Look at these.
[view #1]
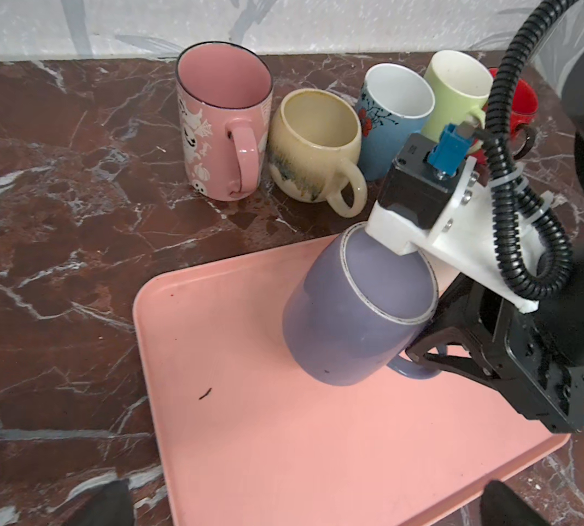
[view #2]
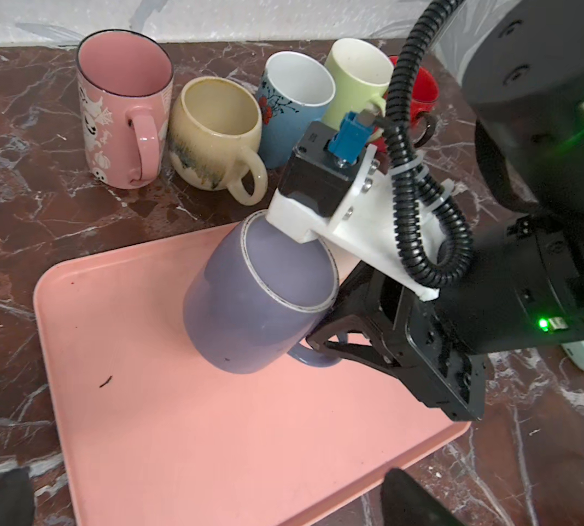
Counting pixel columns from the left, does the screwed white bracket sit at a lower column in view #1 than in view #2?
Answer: no
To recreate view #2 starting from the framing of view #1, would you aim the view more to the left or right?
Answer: right
